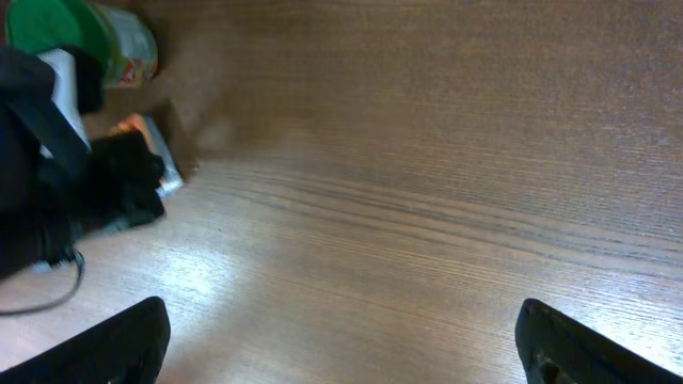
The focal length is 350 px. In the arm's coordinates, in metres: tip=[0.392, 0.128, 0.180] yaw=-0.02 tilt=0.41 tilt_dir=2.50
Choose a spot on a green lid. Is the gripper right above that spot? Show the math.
Green lid: at (48, 25)
Spot straight below the gripper: (421, 193)
Offset right in the picture ≈ -0.266 m
Offset up in the picture ≈ 0.123 m
Picture right, in the arm's axes = (cos(yaw), sin(yaw)) = (cos(-0.02), sin(-0.02)) = (1.000, -0.020)
Picture up, in the arm's axes = (-sin(yaw), cos(yaw)) = (0.020, 1.000)
Move = offset right * picture right + offset up * picture up = -0.266 * (1.000, -0.020) + 0.123 * (0.020, 1.000) = (-0.264, 0.128) m
Target = tip + move = (0.392, 0.128) + (-0.264, 0.128) = (0.128, 0.256) m
Length of the move = sqrt((-0.264)^2 + 0.128^2) = 0.293 m
Lined up (within 0.02 m)? 0.293 >= 0.02, so no
